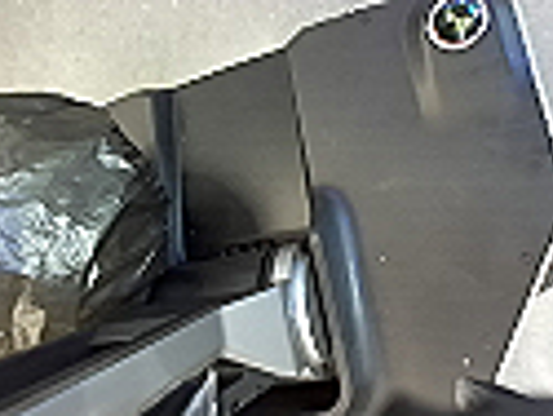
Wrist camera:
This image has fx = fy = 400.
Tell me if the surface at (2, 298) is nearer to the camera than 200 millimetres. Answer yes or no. no
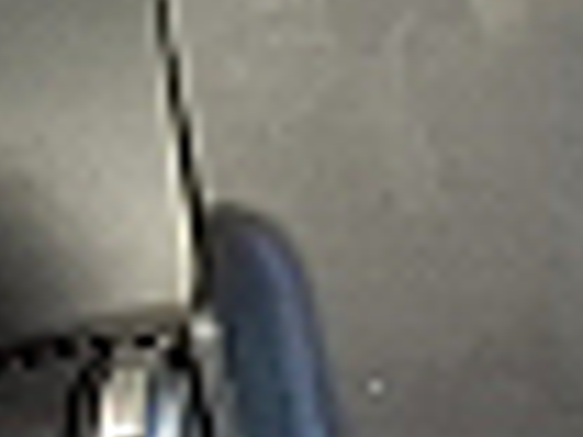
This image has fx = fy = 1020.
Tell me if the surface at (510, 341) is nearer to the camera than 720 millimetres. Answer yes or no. yes
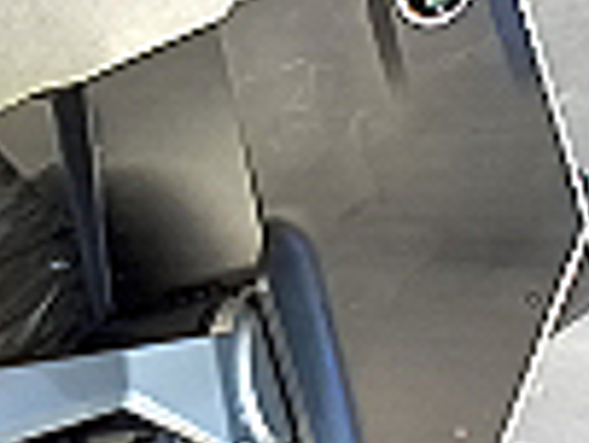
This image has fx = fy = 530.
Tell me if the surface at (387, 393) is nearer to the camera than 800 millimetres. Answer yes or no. yes
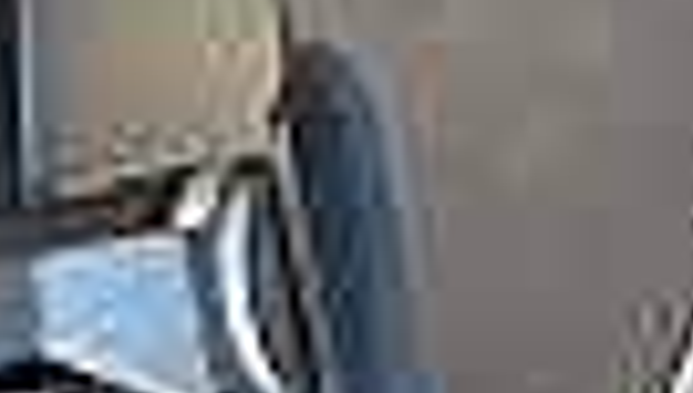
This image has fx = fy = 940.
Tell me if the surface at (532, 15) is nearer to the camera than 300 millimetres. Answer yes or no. no
